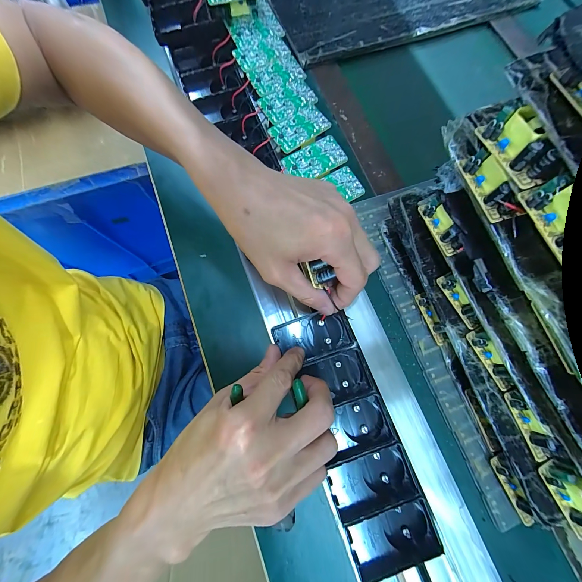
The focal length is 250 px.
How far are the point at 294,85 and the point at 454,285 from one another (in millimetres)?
292

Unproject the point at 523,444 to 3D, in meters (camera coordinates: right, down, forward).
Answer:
(0.227, 0.150, 0.248)

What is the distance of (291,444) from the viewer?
165 millimetres

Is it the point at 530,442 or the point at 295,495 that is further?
the point at 530,442

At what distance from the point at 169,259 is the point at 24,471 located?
20.47 inches

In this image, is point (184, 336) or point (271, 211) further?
point (184, 336)

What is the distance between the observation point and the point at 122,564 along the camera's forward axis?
178 mm

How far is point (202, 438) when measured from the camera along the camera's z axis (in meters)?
0.169

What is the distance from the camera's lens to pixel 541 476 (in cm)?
23.9

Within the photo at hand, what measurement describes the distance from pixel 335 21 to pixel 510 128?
16.77 inches

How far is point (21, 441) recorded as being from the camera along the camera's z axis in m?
0.240

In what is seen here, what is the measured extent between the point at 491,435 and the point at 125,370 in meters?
0.444

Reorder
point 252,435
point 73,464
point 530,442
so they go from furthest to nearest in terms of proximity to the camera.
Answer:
point 73,464 > point 530,442 > point 252,435

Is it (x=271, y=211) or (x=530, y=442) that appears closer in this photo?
(x=271, y=211)

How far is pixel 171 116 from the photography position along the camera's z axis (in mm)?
187

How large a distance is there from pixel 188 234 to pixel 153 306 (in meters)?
0.149

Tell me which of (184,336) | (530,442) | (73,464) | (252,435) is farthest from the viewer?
(184,336)

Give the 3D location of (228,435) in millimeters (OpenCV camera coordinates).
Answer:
(-39, 90, 158)

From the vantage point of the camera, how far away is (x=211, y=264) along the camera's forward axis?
34.5 cm

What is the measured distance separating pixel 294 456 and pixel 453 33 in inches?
27.21

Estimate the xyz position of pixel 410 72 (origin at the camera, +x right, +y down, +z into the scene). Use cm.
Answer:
(21.2, -38.7, 45.1)

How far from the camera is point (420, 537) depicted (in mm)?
213

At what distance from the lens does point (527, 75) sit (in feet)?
0.600
